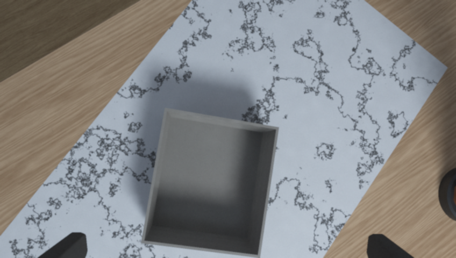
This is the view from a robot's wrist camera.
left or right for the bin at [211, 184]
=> Left, that's it.
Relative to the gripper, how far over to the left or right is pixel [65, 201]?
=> Maybe 22.5 centimetres to the left.
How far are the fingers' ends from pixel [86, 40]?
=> About 44.2 centimetres straight-line.
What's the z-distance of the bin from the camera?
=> The camera is 46.0 centimetres from the bin.
